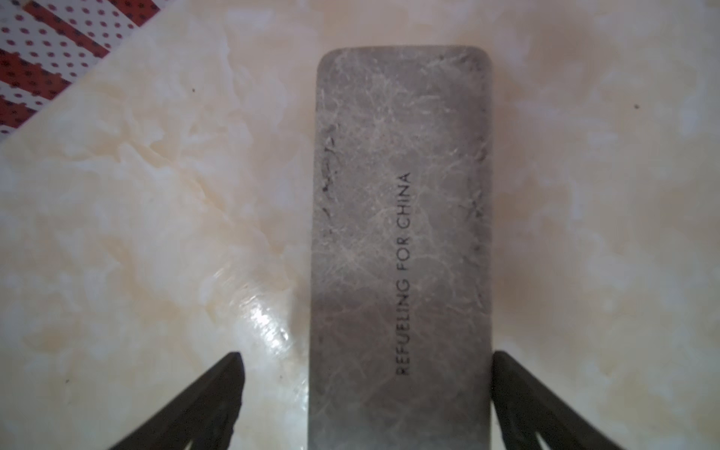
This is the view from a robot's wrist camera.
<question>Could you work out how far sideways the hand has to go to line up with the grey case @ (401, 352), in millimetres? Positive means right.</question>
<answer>+13</answer>
